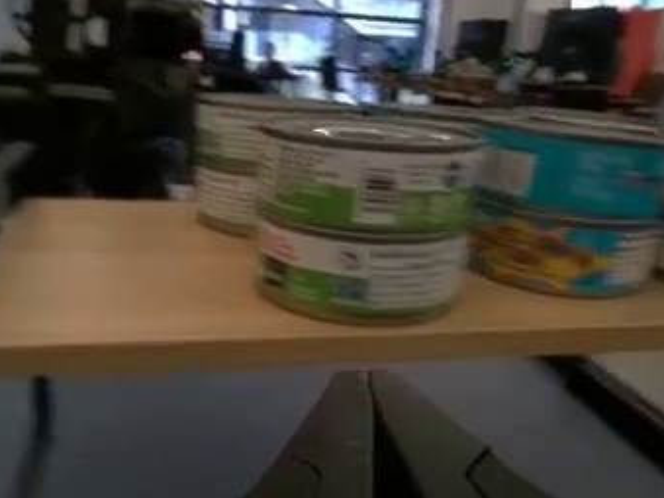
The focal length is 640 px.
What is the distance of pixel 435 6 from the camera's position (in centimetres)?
482.3

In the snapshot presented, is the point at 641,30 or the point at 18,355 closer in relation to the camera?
the point at 18,355

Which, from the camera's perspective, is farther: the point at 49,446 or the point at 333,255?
the point at 49,446

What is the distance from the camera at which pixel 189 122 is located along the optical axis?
1.826ft

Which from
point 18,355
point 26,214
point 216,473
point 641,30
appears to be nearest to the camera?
point 18,355

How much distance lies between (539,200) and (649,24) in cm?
621.9

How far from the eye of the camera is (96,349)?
19.2cm

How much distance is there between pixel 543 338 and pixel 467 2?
507.6 cm

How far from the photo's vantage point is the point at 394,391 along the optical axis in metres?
0.095

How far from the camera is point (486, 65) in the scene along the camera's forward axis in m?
5.044

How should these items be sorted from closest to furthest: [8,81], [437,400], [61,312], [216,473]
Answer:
[61,312], [216,473], [437,400], [8,81]

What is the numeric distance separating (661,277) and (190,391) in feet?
0.992

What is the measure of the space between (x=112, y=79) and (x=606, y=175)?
1.360ft

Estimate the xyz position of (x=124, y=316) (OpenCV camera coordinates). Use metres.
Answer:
(-0.070, 0.023, 0.211)

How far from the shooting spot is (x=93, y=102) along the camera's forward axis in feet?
1.757

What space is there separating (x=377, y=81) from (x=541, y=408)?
4634 millimetres

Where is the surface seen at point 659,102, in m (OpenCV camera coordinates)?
(2.819, -1.250, 5.728)

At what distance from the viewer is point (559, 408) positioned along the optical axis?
0.464 m

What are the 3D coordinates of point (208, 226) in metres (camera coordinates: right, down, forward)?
(-0.064, -0.011, 0.326)

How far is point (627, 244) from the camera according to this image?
26.8 cm

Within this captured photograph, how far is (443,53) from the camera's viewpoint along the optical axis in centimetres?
495.2

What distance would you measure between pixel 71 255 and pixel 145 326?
0.266 feet

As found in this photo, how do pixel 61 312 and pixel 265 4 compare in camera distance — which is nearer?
pixel 61 312
